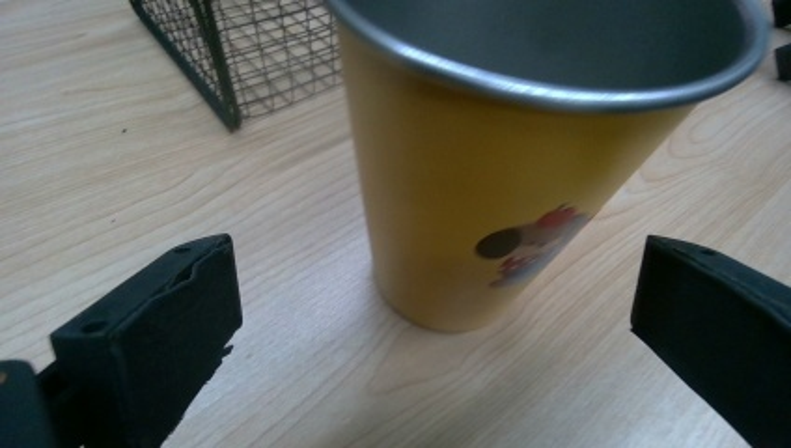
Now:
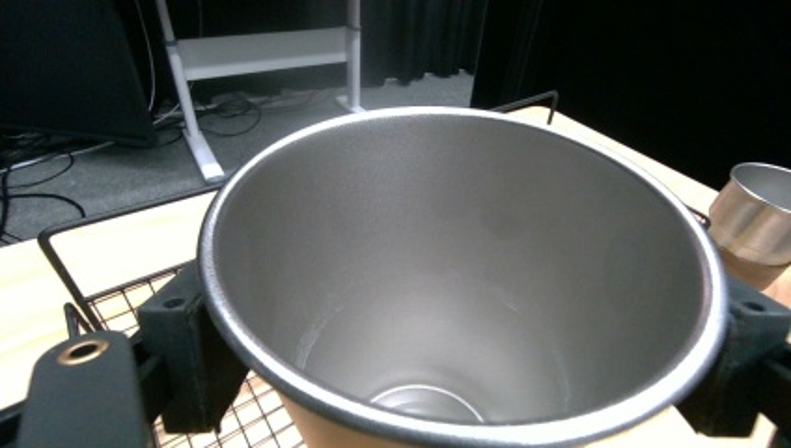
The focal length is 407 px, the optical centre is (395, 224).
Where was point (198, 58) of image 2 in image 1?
out of view
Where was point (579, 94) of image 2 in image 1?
out of view
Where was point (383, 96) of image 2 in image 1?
out of view
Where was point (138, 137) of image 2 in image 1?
out of view
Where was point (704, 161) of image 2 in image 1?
out of view
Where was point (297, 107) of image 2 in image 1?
out of view
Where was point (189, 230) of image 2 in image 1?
out of view
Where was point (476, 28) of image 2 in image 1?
out of view
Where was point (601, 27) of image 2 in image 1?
out of view
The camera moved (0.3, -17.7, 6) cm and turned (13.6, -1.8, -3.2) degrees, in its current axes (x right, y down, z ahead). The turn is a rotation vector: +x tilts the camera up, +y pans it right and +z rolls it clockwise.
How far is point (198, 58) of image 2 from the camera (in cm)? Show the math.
In image 1: out of view, so can't triangulate
Estimated depth ≈ 148.9 cm
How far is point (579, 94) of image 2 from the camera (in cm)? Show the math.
In image 1: out of view, so can't triangulate
Estimated depth ≈ 131.0 cm
